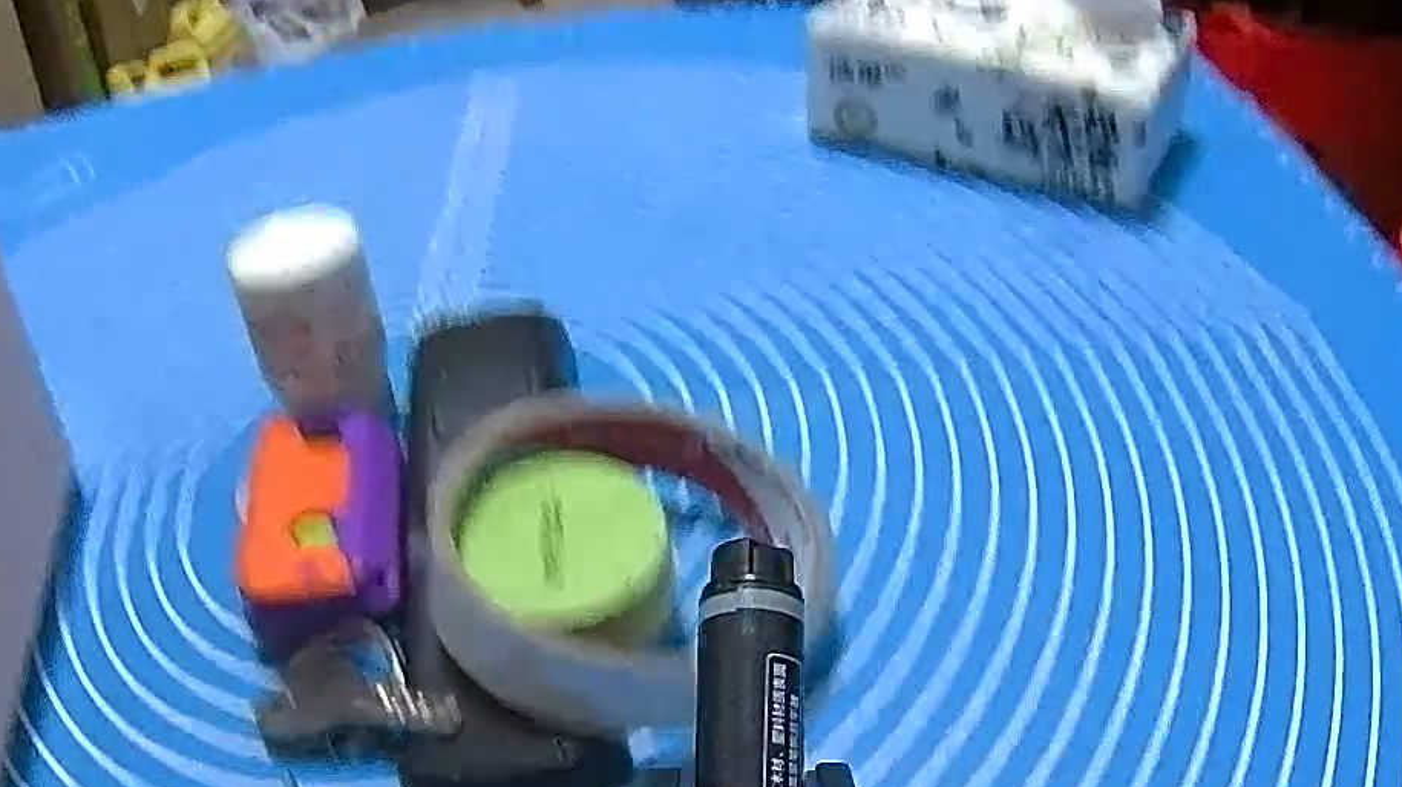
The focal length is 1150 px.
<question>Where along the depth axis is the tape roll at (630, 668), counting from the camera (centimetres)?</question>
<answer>22.3</answer>
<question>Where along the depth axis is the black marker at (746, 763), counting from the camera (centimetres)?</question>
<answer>12.8</answer>
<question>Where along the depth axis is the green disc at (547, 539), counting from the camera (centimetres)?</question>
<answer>24.2</answer>
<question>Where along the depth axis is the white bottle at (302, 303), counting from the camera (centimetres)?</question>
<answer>28.1</answer>
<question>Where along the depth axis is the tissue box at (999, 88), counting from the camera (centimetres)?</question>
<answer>38.3</answer>
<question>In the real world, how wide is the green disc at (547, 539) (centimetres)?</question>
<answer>4.7</answer>
